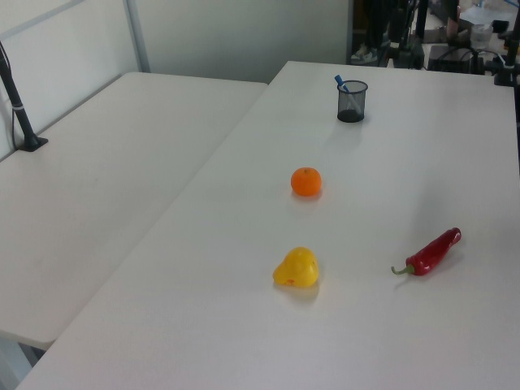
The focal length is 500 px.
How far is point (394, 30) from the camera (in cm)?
100.6
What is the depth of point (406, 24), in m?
0.998
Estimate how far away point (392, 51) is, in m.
1.018
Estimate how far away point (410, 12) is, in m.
0.998
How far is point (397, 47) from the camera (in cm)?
101.0
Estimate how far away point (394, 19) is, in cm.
97.0
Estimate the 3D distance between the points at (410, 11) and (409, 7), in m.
0.016
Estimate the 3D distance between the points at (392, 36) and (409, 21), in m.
0.050
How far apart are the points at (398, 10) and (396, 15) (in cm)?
1.0
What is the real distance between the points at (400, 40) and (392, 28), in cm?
3.0
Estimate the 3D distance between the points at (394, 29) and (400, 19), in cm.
3.8
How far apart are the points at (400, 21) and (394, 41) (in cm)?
4.5
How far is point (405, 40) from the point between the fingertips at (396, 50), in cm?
4.6
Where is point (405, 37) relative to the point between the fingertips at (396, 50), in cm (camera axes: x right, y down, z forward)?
2.4, -3.5, 2.1
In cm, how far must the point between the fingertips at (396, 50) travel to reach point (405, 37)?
4.7
